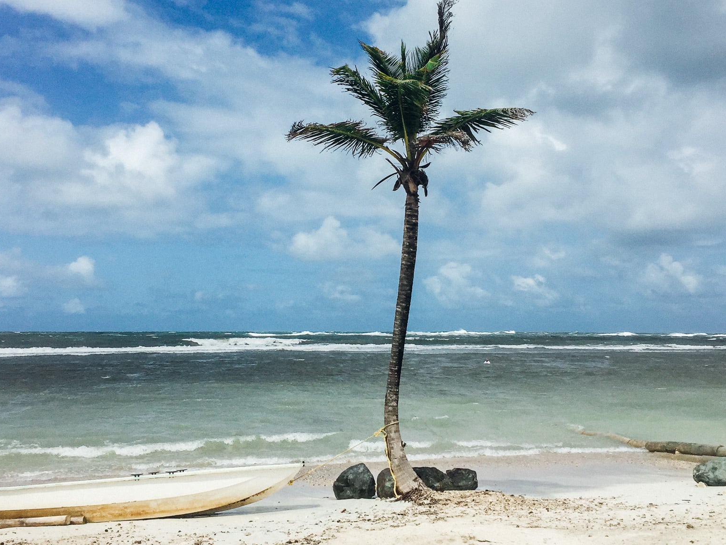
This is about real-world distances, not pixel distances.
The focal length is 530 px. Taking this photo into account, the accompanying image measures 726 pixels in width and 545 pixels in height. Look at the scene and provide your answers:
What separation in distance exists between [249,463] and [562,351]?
5333cm

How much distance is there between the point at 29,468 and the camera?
10405 millimetres

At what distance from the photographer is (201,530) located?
6.82 meters

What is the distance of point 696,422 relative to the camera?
1559cm

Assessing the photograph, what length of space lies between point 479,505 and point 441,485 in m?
1.16

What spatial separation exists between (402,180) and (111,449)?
910cm

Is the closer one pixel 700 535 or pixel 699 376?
pixel 700 535

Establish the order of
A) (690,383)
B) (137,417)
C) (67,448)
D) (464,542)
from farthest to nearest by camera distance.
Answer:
1. (690,383)
2. (137,417)
3. (67,448)
4. (464,542)

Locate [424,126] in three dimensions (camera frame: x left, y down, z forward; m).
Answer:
(-0.99, -2.34, 8.48)

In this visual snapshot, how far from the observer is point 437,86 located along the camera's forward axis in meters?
8.48

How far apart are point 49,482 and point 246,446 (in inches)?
163

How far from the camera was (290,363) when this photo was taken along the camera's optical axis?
124ft

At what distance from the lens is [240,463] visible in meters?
11.0

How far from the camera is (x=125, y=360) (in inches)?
1587

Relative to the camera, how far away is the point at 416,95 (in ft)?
25.5

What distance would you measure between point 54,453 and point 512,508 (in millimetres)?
9787

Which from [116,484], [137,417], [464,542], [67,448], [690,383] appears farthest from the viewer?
[690,383]

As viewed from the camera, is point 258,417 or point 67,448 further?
point 258,417

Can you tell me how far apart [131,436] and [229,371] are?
18.6 m

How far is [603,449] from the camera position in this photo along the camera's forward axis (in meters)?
12.8

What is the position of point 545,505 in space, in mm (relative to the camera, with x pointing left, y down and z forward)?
(-2627, 3354, 7608)

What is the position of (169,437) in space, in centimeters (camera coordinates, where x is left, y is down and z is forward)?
(479, 408, 1300)

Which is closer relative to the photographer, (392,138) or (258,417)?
(392,138)
